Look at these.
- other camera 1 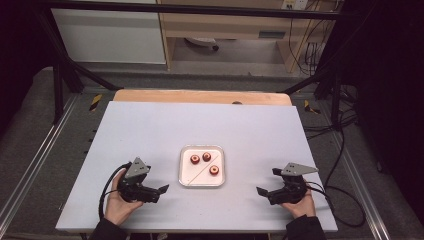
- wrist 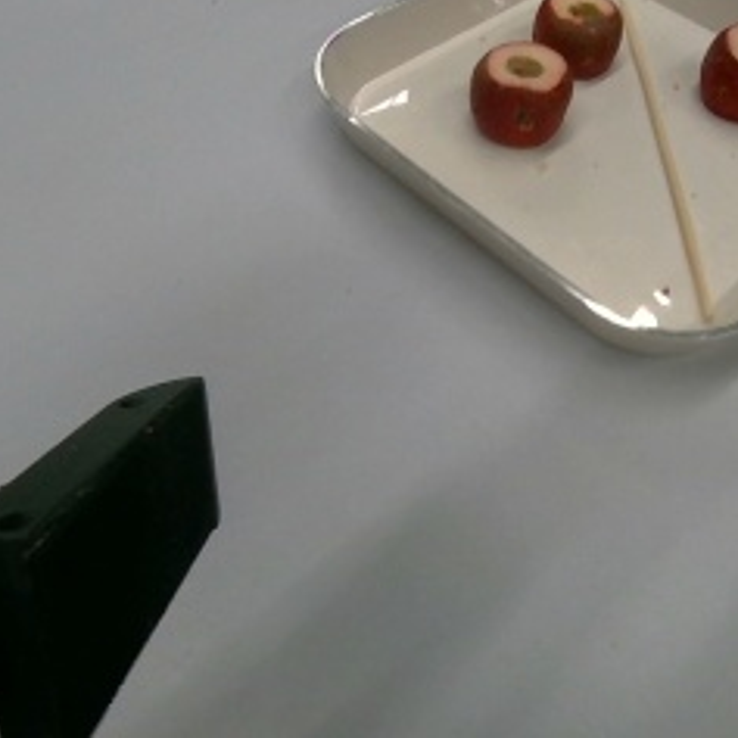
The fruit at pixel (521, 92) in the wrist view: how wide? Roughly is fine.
The breadth of the fruit at pixel (521, 92) in the wrist view is about 3 cm.

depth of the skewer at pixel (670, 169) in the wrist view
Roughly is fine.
The skewer at pixel (670, 169) in the wrist view has a depth from the camera of 20 cm.

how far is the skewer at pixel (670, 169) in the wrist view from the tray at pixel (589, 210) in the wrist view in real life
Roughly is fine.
A straight line from the tray at pixel (589, 210) in the wrist view to the skewer at pixel (670, 169) in the wrist view would be 3 cm long.

